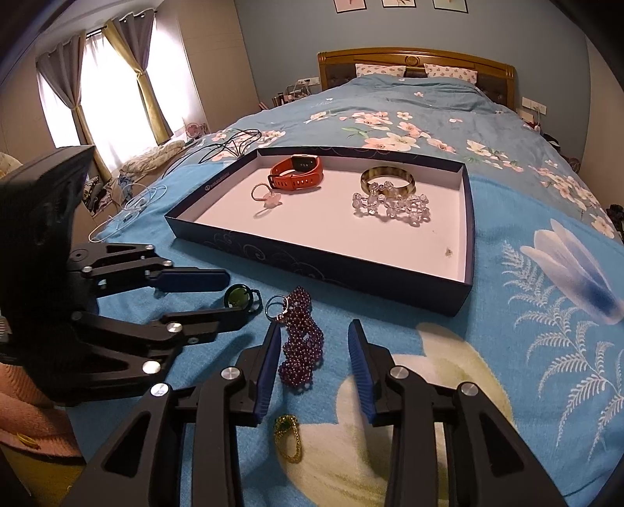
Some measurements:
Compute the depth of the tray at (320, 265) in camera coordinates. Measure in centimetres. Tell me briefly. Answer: Estimated at 15.9 centimetres.
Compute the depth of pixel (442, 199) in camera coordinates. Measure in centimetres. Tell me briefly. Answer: Estimated at 21.8 centimetres.
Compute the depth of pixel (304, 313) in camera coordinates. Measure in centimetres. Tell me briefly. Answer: Estimated at 15.2 centimetres.
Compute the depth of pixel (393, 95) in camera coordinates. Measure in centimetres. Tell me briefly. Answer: Estimated at 101.2 centimetres.
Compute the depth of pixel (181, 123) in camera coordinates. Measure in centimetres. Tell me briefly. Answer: Estimated at 201.7 centimetres.
